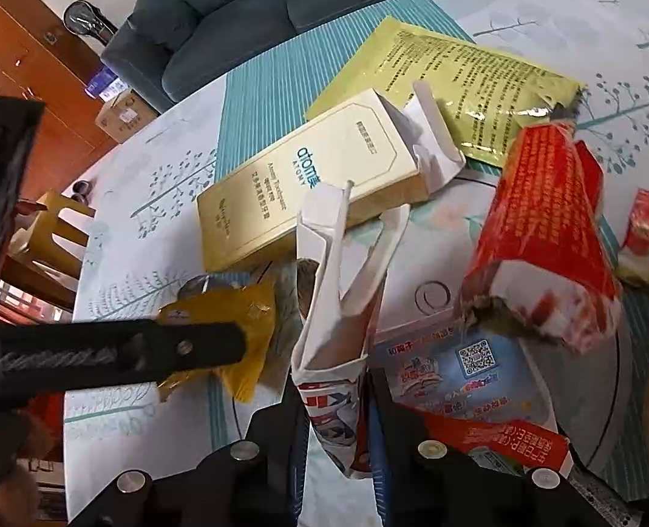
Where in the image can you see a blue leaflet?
(464, 370)

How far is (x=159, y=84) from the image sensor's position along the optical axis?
1303 mm

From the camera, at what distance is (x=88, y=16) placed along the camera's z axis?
4.894ft

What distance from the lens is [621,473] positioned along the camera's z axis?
92mm

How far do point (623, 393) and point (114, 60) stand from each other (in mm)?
1658

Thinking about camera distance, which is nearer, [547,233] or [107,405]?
[547,233]

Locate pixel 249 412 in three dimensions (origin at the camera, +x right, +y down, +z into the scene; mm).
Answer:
(-38, 74, 174)

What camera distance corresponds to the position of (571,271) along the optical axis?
0.294ft

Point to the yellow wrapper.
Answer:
[245, 322]

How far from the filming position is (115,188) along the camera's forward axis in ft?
1.17

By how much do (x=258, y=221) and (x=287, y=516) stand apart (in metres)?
0.13

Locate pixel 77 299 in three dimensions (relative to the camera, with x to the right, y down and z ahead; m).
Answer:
(-0.234, 0.030, 0.296)

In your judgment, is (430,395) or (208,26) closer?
(430,395)

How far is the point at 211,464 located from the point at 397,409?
0.05 m

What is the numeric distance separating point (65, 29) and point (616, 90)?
99.72 inches

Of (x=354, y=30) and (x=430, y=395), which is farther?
(x=354, y=30)

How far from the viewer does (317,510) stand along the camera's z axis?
138mm

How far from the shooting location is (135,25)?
3.837 feet

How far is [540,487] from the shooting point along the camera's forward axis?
58 mm

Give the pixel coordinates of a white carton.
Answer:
(336,298)
